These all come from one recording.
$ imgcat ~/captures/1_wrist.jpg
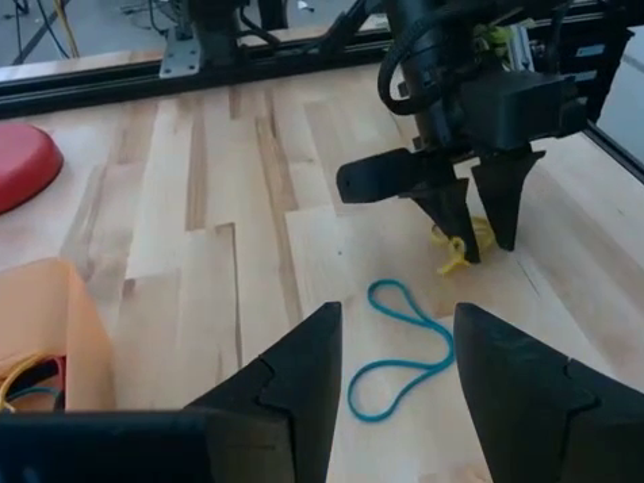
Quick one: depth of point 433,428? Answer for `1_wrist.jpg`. 238 millimetres
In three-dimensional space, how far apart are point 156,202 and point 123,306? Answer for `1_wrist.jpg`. 121 millimetres
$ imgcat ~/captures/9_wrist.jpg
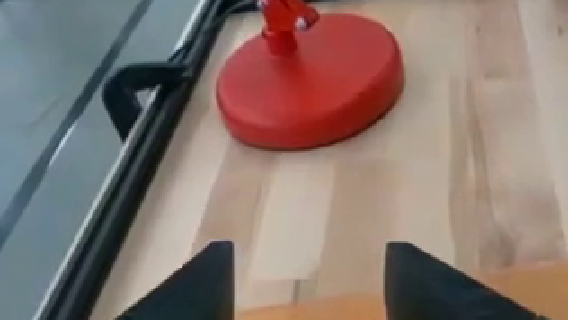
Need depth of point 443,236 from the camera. 332 millimetres
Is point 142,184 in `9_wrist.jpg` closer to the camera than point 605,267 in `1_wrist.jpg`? nope
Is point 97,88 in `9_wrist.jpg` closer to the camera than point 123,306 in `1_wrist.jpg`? nope
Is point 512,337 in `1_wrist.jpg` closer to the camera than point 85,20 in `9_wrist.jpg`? yep
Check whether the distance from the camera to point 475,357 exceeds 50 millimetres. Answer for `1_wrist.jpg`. yep
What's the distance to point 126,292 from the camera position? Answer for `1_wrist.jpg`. 339 millimetres
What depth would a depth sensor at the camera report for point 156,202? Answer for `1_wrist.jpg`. 417 millimetres
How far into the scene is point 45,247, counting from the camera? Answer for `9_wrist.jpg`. 1638 millimetres
